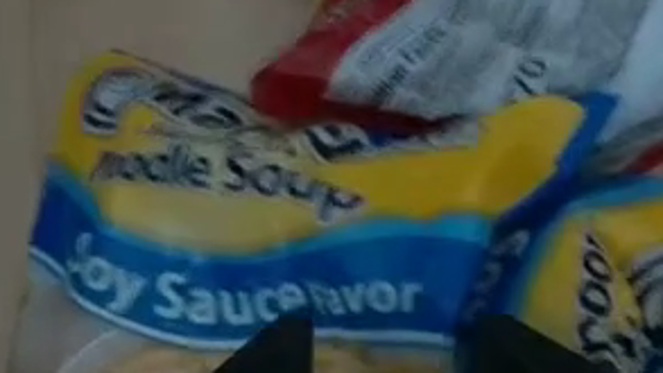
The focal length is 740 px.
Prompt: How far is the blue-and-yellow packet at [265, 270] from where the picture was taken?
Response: Its depth is about 129 mm.

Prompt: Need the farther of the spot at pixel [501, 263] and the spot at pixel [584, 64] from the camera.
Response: The spot at pixel [584, 64] is the farther one.

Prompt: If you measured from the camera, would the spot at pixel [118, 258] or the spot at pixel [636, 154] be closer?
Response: Closer: the spot at pixel [118, 258]

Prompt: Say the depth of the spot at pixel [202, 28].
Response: Depth: 206 mm.

